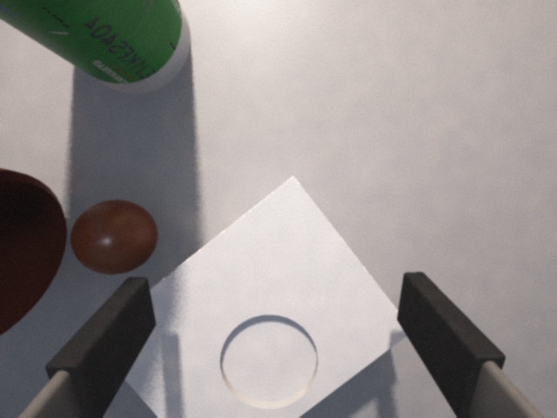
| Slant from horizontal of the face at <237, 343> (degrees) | 0 deg |
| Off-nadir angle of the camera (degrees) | 4 deg |
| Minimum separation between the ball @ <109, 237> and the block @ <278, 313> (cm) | 1.3 cm |
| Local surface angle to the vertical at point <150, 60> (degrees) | 0 deg |
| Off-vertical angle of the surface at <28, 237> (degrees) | 0 deg |
